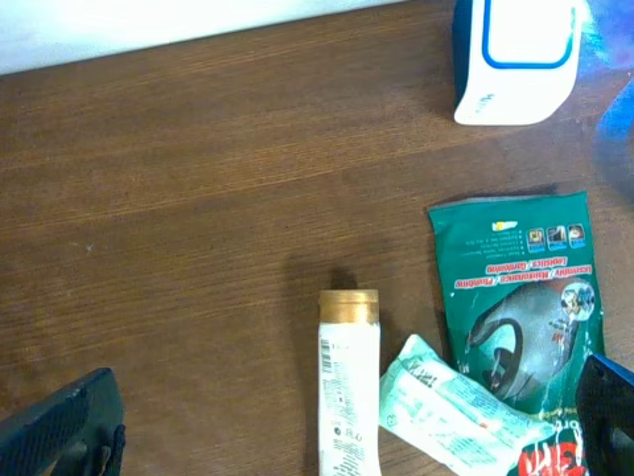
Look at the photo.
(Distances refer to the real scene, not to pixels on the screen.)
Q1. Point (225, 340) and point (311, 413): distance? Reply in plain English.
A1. In the real scene, point (225, 340) and point (311, 413) are separated by 9.6 centimetres, point to point.

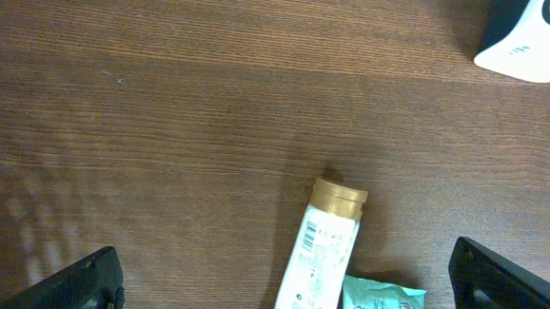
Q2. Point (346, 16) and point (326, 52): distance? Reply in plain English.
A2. In the real scene, point (346, 16) and point (326, 52) are separated by 4.1 centimetres, point to point.

